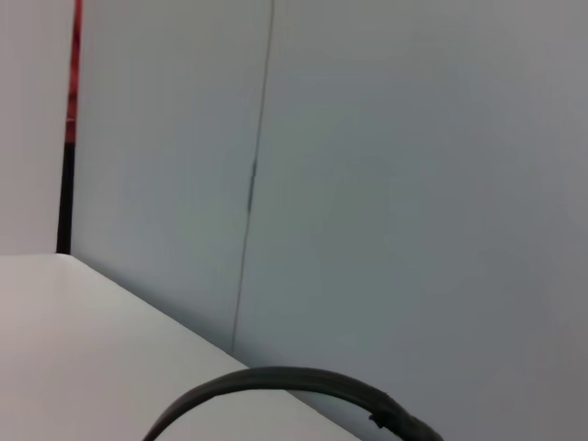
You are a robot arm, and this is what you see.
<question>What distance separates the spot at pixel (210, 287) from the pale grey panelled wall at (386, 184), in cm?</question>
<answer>26.8</answer>
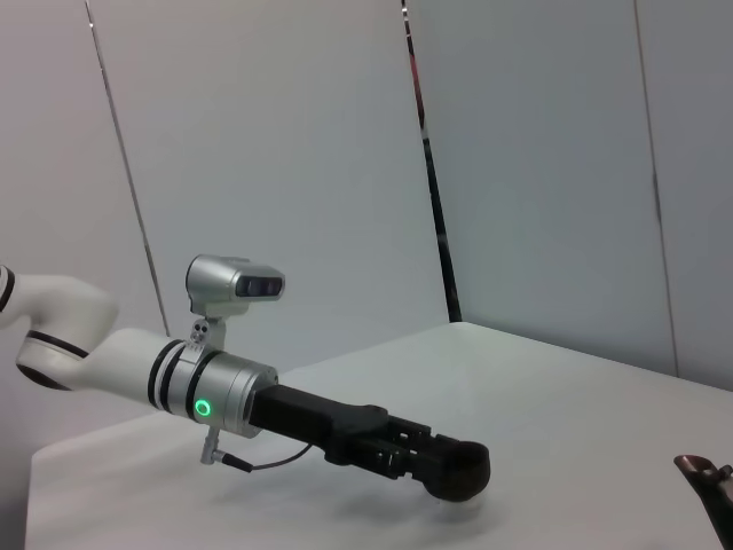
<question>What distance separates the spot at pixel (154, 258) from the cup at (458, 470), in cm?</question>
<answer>51.3</answer>
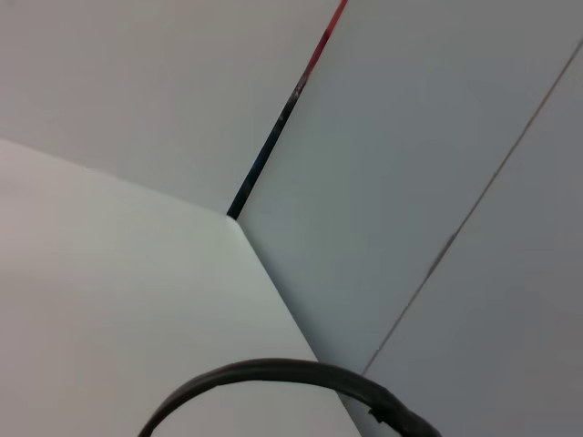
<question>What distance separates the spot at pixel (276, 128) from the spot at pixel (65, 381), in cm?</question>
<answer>52.0</answer>
